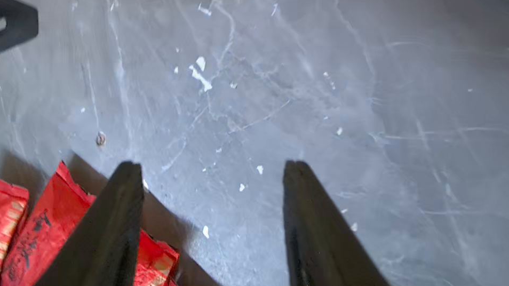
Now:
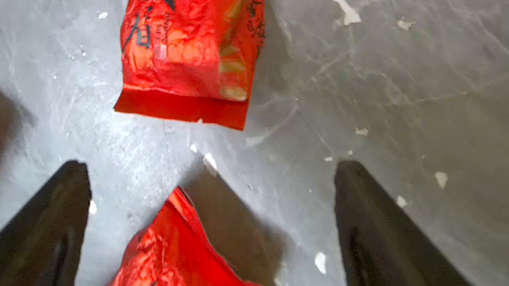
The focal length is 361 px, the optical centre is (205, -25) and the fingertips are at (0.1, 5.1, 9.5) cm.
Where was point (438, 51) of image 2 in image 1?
[251, 97]
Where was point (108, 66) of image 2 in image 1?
[87, 139]
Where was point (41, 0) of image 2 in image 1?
[50, 107]
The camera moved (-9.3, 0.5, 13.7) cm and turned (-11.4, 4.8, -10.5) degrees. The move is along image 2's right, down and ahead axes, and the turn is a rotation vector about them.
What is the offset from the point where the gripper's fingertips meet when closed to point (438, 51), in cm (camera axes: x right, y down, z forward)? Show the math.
Match in image 1: (251, 97)
Lens distortion: small
With the camera's turn undone = (251, 97) rotated by (11.4, -4.8, 10.5) degrees = (204, 24)
Disparity in x = 204 - 438 = -234 px
Pixels from centre = 204 - 205 = -1 px
Depth = (focal length × move right - pixels from centre × move ahead) / disparity = (361 × (-9.3) - (-1) × 13.7) / (-234) = (-3357.3 - (-13.7)) / (-234) = -3343.6 / (-234) = 14.3 cm
Right of the camera ≈ 9.2 cm
Down from the camera ≈ 2.8 cm
Offset = (right, down, depth) - fingertips = (9.2, 2.8, 14.3) - (0.1, 5.1, 9.5) = (9.1, -2.3, 4.8) cm
Is that point where the fingertips would close? no
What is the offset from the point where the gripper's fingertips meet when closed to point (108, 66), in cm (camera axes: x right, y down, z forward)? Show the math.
Match in image 1: (87, 139)
Lens distortion: small
With the camera's turn undone = (87, 139) rotated by (11.4, -4.8, 10.5) degrees = (40, 37)
Disparity in x = 40 - 108 = -68 px
Pixels from centre = 40 - 205 = -165 px
Depth = (focal length × move right - pixels from centre × move ahead) / disparity = (361 × (-9.3) - (-165) × 13.7) / (-68) = (-3357.3 - (-2260.5)) / (-68) = -1096.8 / (-68) = 16.1 cm
Right of the camera ≈ -4.4 cm
Down from the camera ≈ 3.9 cm
Offset = (right, down, depth) - fingertips = (-4.4, 3.9, 16.1) - (0.1, 5.1, 9.5) = (-4.5, -1.2, 6.6) cm
Is that point where the fingertips would close? no
